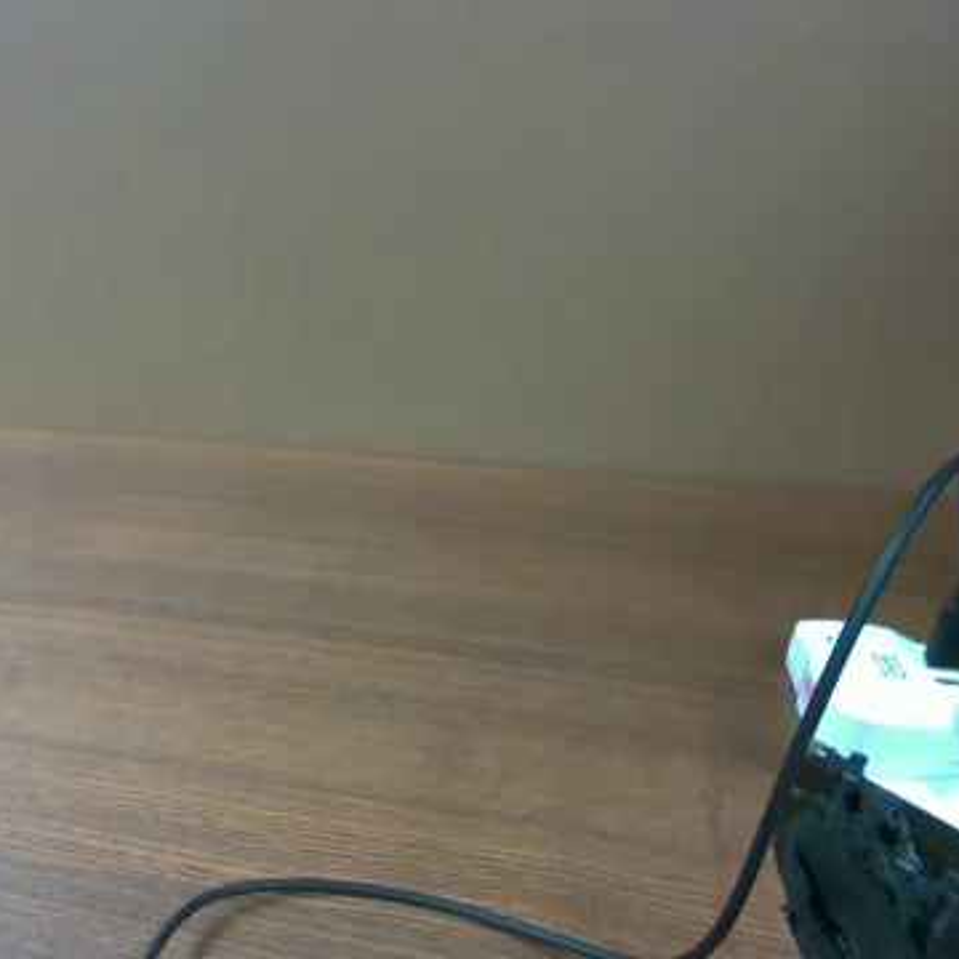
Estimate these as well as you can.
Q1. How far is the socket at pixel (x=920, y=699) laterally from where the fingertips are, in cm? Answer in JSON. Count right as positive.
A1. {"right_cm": 20.0}

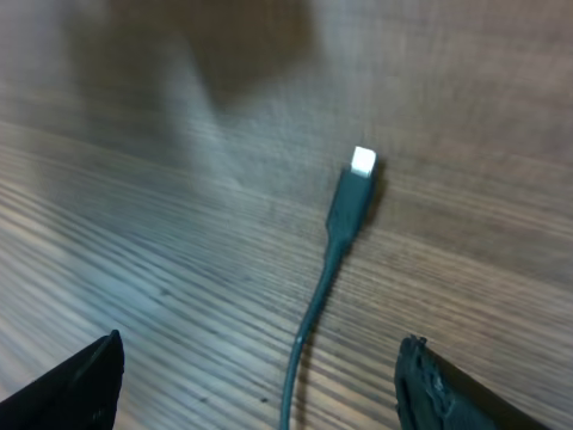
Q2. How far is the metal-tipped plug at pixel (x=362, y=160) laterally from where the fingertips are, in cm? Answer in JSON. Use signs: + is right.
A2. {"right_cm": 3.4}

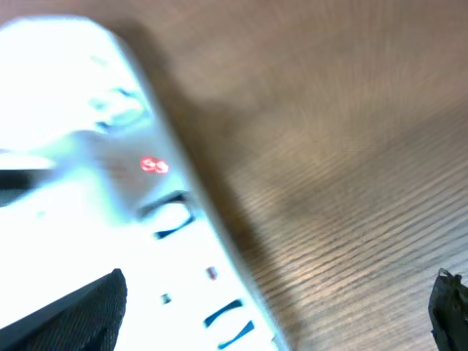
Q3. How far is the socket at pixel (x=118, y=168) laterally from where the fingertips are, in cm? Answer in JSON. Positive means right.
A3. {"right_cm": -6.3}

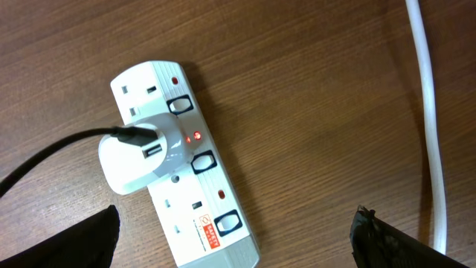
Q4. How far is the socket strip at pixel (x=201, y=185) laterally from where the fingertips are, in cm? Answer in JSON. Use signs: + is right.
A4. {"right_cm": -2.9}

